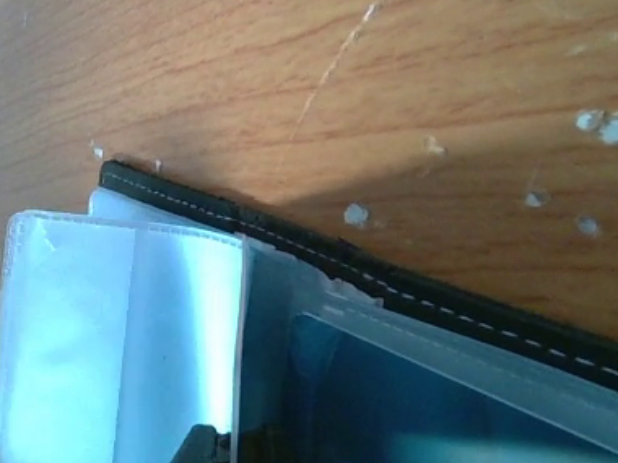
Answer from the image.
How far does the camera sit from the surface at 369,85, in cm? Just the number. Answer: 10.4
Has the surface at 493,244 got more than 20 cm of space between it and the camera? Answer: no
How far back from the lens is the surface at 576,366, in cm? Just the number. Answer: 7.8
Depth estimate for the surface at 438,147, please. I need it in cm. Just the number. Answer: 9.6
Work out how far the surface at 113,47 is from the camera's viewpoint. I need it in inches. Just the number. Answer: 6.5
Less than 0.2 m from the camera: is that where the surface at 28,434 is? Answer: yes
